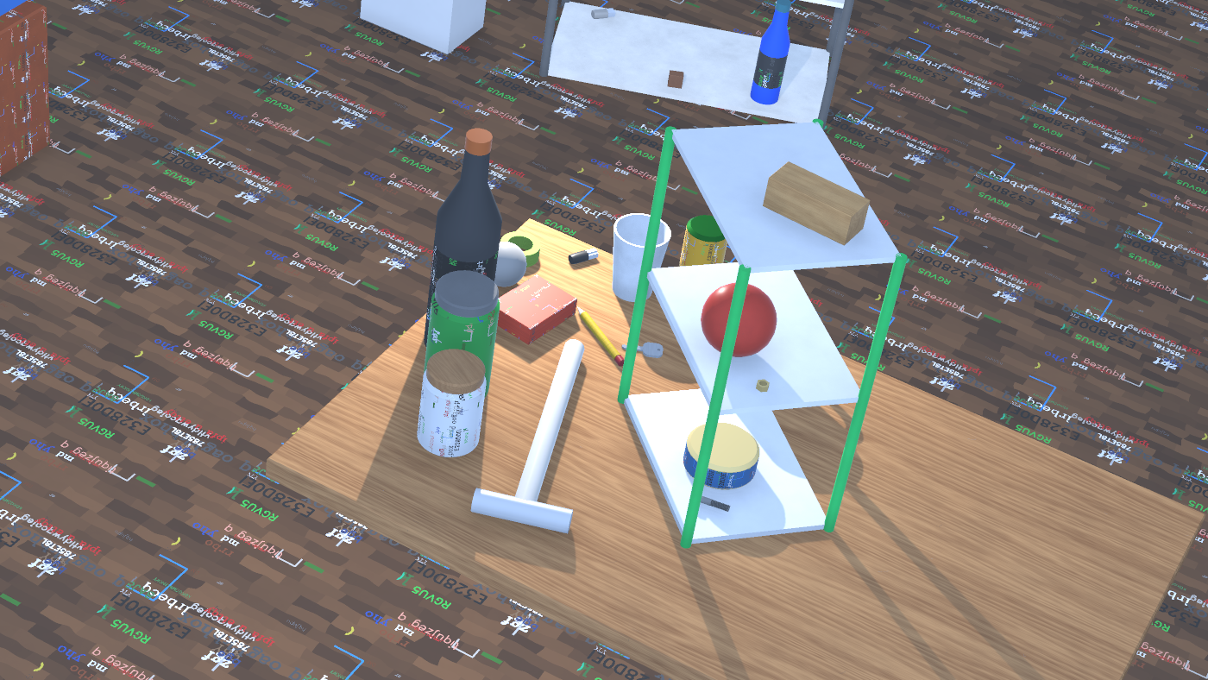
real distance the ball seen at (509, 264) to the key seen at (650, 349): 0.2 meters
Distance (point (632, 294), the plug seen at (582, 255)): 0.1 meters
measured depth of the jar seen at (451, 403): 2.5 meters
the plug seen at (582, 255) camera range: 2.9 meters
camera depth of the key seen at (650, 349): 2.8 meters
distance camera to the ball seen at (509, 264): 2.8 meters
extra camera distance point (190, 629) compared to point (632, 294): 0.5 meters
